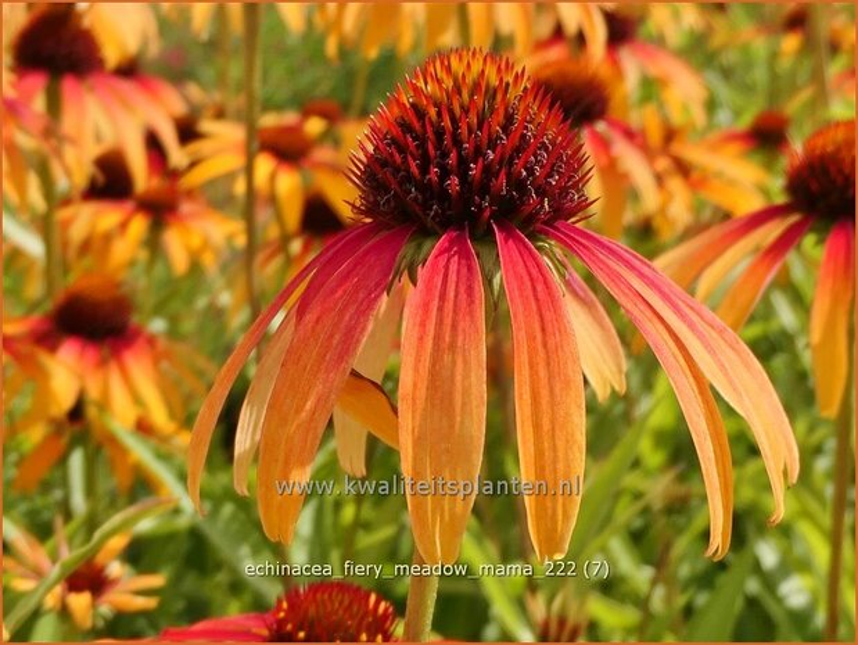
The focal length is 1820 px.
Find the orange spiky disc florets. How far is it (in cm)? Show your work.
Position in the image: (469, 150)
Opposite edges: (352, 156), (580, 147)
Apparent size = sqrt((580 - 352)^2 + (156 - 147)^2) = 228 px
True size: about 3.4 cm
Distance from the camera = focal length * true size / apparent size = 1820 * 3.4 / 228 = 27.1 cm
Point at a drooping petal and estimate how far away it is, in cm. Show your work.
Position in the image: (545, 390)
Opposite edges: (512, 226), (562, 554)
Apparent size = sqrt((562 - 512)^2 + (554 - 226)^2) = 332 px
True size: about 4.4 cm
Distance from the camera = focal length * true size / apparent size = 1820 * 4.4 / 332 = 24.1 cm
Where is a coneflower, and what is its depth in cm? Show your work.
Position in the image: (463, 258)
Opposite edges: (305, 271), (771, 387)
Apparent size = sqrt((771 - 305)^2 + (387 - 271)^2) = 480 px
True size: about 6.7 cm
Distance from the camera = focal length * true size / apparent size = 1820 * 6.7 / 480 = 25.4 cm
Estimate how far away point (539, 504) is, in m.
0.231
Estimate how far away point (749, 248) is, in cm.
34.9
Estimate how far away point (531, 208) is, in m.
0.261
